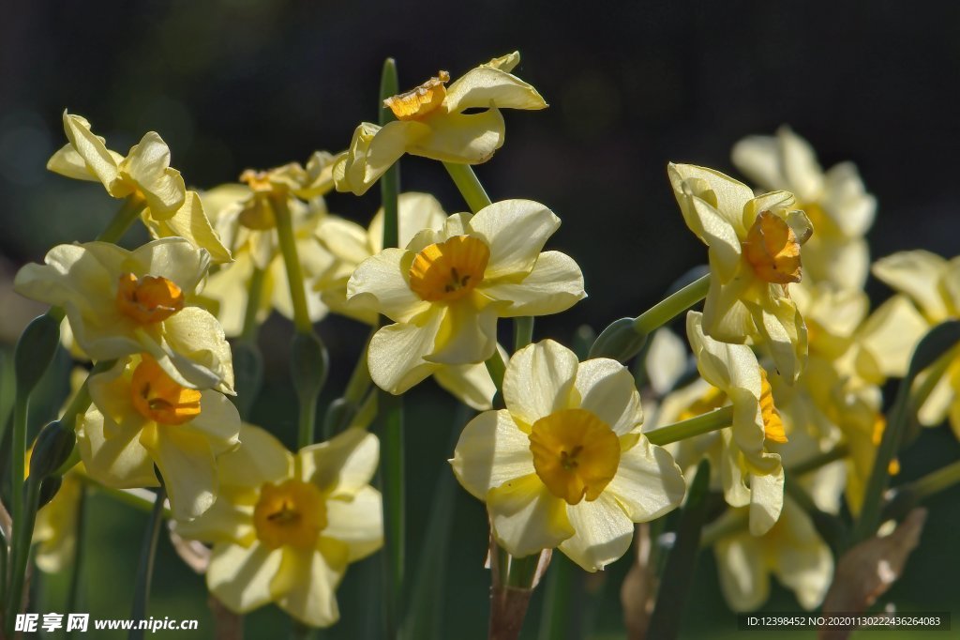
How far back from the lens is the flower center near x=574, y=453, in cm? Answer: roughly 28.5cm
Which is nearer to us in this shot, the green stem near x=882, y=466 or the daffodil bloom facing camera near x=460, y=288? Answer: the daffodil bloom facing camera
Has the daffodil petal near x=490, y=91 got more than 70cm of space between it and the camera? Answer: no
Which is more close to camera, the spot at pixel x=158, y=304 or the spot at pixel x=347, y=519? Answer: the spot at pixel x=158, y=304
